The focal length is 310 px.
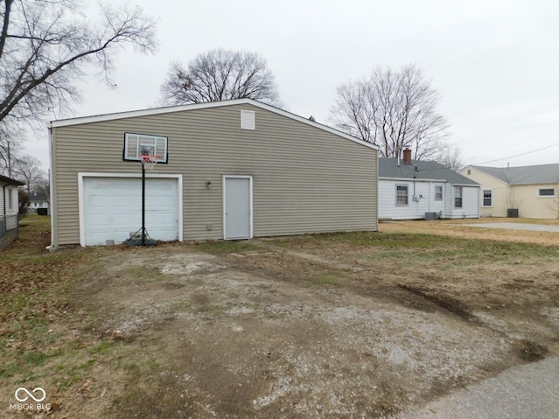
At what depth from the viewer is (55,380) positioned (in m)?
2.27

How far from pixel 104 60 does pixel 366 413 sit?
73.2ft

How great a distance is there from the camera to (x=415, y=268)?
6.27 metres

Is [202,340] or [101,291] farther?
[101,291]

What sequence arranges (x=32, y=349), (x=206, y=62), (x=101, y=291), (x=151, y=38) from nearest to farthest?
1. (x=32, y=349)
2. (x=101, y=291)
3. (x=151, y=38)
4. (x=206, y=62)

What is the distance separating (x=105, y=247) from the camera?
883 centimetres

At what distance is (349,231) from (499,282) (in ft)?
24.9

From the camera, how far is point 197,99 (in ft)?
97.5

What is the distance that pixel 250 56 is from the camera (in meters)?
30.8

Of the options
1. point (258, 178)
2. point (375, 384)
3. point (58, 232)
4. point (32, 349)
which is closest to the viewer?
point (375, 384)

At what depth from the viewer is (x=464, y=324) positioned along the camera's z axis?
3439 mm

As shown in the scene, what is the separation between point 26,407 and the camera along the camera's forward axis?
198cm

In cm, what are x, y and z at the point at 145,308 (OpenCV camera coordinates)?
(-161, 119, 379)

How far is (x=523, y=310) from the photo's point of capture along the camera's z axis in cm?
393

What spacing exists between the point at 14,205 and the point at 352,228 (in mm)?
19605

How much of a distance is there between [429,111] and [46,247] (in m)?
32.8

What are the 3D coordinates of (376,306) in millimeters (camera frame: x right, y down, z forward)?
(1205, 1205, 3914)

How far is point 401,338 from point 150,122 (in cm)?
934

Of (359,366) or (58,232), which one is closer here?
(359,366)

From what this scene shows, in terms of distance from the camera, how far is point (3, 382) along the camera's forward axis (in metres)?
2.23

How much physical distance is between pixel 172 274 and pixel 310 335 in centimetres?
336

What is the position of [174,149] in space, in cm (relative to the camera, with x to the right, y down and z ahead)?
(-335, -192, 1002)

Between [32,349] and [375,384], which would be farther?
[32,349]
